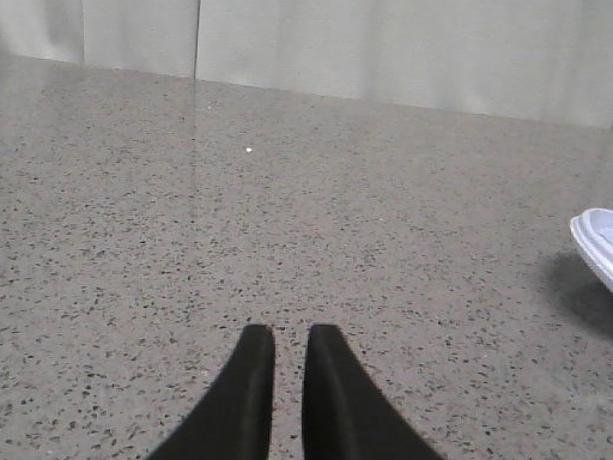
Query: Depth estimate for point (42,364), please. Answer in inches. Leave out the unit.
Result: 8.8
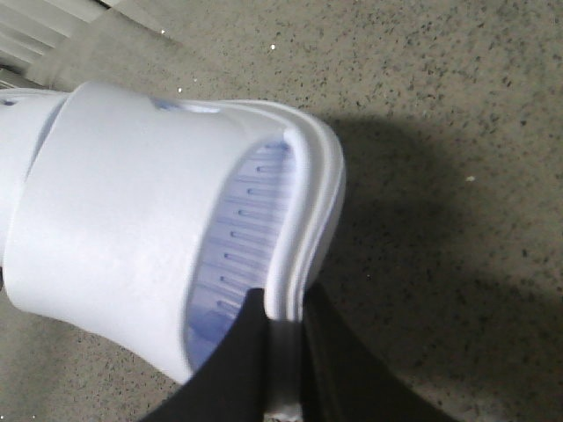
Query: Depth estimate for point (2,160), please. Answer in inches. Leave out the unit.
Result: 6.2
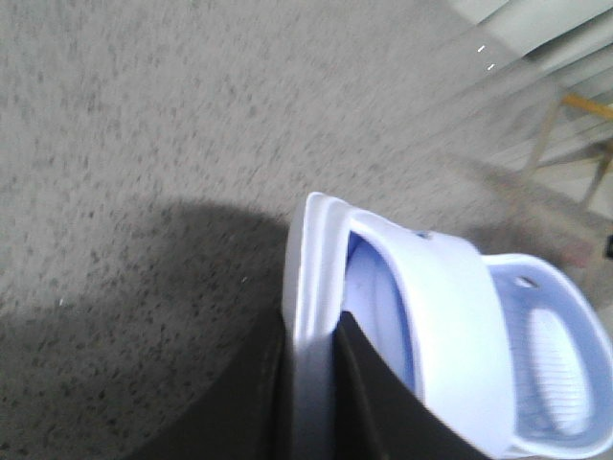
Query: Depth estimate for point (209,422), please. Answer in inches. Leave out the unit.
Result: 2.7
